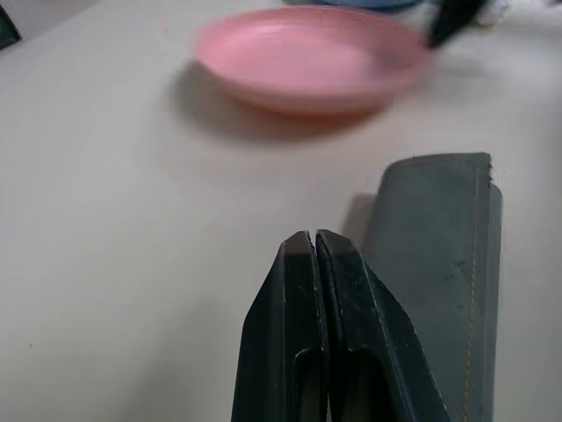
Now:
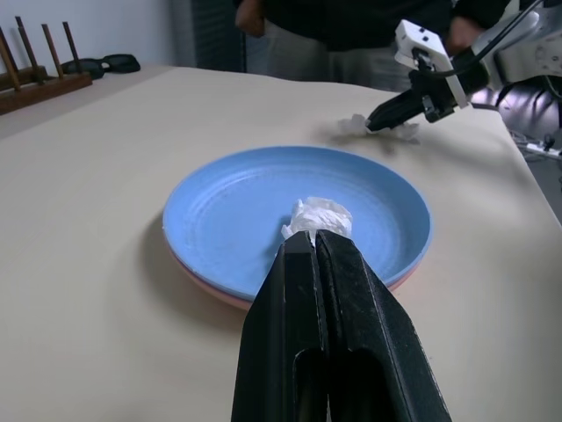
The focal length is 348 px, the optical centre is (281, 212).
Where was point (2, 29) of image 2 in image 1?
out of view
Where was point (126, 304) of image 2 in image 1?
[214, 159]
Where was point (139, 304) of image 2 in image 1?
[225, 159]
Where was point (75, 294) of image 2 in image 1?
[167, 151]
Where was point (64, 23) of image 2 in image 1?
out of view
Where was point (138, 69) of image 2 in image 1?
out of view
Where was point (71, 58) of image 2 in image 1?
out of view
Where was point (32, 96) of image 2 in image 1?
out of view
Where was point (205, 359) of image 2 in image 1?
[291, 204]
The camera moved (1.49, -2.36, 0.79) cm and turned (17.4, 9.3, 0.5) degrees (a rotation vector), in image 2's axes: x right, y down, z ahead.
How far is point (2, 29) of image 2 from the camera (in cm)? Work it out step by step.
Same point in image 1: out of view, so can't triangulate
Estimated depth ≈ 60.1 cm
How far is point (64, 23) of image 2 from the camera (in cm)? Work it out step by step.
Same point in image 1: out of view, so can't triangulate
Estimated depth ≈ 69.7 cm
